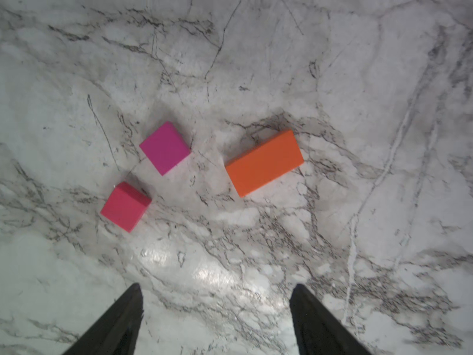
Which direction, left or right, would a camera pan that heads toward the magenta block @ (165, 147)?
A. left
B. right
A
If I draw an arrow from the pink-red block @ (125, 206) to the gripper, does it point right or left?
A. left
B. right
B
